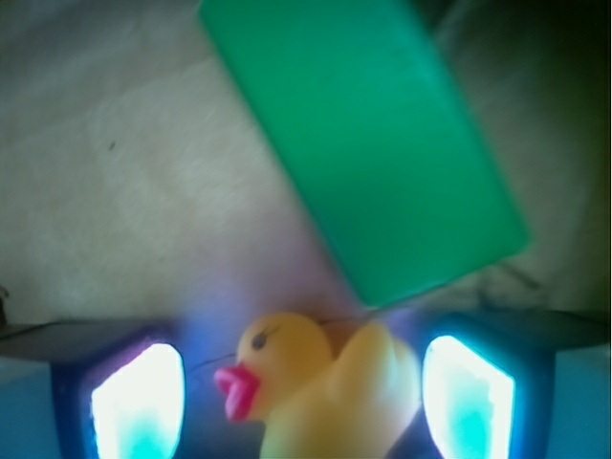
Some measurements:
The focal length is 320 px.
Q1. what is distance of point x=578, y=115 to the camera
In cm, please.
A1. Somewhere near 6.7 centimeters.

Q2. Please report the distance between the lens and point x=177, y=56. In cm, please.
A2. 6.5 centimeters, roughly.

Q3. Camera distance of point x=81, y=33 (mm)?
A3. About 61 millimeters from the camera.

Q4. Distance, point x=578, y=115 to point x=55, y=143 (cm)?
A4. The distance is about 11.9 centimeters.

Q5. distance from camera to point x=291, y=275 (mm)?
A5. 69 millimeters, roughly.

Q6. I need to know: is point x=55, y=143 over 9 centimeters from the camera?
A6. no

